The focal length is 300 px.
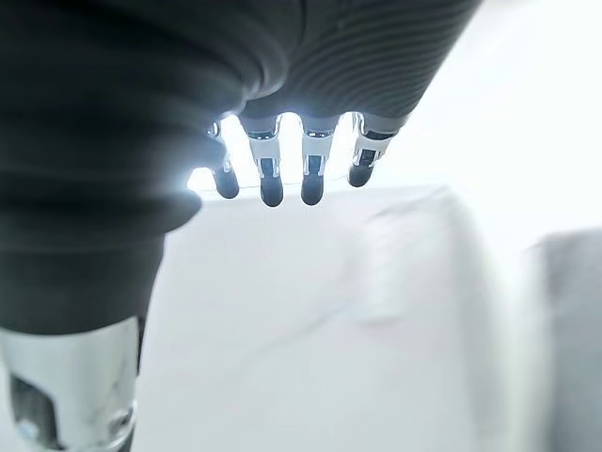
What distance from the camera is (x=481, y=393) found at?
0.56 m

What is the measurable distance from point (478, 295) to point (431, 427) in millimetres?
282

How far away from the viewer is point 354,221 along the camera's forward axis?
68.6cm

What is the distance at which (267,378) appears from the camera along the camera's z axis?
0.70 meters

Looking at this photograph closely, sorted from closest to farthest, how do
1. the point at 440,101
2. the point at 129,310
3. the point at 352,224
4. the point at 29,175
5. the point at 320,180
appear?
the point at 29,175 → the point at 129,310 → the point at 320,180 → the point at 440,101 → the point at 352,224

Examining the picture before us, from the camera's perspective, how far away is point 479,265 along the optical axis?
0.54 m

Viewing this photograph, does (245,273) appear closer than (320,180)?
No

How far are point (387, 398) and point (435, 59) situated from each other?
2.266 feet

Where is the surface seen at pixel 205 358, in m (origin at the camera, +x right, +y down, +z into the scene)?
(-0.201, 0.286, 0.747)

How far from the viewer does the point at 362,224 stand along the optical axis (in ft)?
2.23

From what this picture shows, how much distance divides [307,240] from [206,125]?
66.5cm

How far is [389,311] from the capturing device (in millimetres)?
624

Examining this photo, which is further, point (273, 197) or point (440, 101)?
point (440, 101)

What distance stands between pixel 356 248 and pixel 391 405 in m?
0.34

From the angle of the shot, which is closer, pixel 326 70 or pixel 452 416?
pixel 326 70

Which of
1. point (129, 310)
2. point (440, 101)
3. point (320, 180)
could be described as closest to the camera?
point (129, 310)

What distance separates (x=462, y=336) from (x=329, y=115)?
65.0cm

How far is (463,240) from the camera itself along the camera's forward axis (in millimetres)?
611

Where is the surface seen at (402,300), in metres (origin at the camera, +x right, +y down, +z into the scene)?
(0.249, 0.121, 0.635)

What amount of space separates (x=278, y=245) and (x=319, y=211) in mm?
130

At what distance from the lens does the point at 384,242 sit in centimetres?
65.4

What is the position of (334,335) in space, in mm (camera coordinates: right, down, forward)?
(110, 206, 669)

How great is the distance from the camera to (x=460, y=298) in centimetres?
60.1
